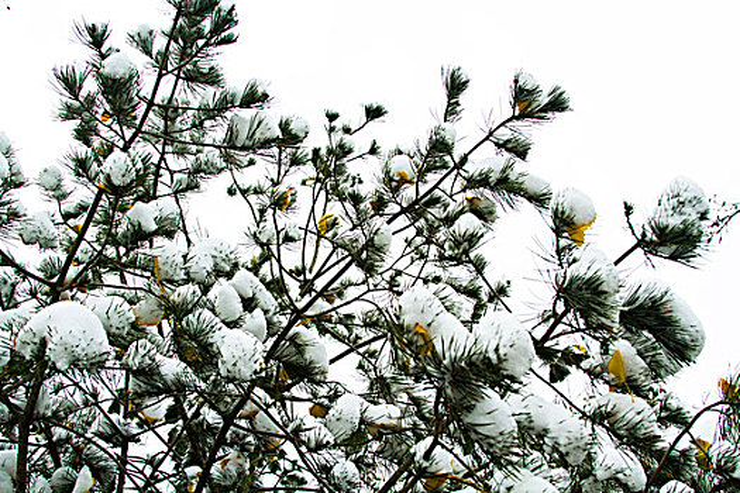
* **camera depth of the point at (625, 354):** 95 centimeters
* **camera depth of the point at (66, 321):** 89 centimeters
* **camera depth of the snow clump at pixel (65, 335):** 86 centimeters
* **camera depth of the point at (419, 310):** 75 centimeters
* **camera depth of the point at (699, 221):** 90 centimeters
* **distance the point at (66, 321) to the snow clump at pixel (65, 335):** 3 centimeters
